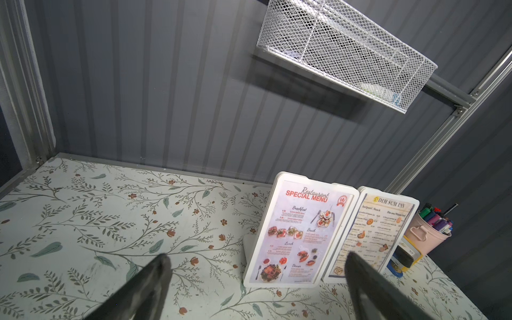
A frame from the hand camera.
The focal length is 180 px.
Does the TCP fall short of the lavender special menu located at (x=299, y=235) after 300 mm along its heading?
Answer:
No.
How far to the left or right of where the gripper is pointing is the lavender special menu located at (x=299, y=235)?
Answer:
Right by 77 mm.
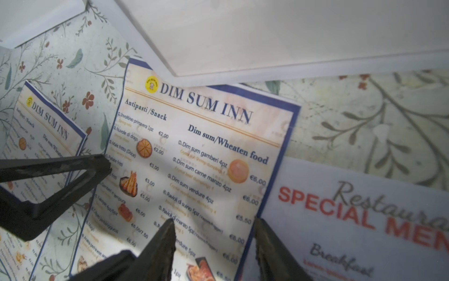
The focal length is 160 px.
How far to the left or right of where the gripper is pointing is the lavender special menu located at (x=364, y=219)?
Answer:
Right by 74 mm.
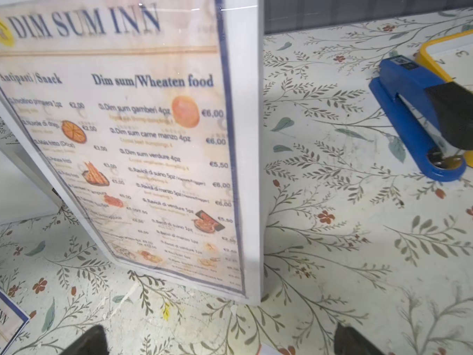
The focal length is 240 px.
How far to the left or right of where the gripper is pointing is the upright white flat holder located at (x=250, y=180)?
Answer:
Right by 13 mm.
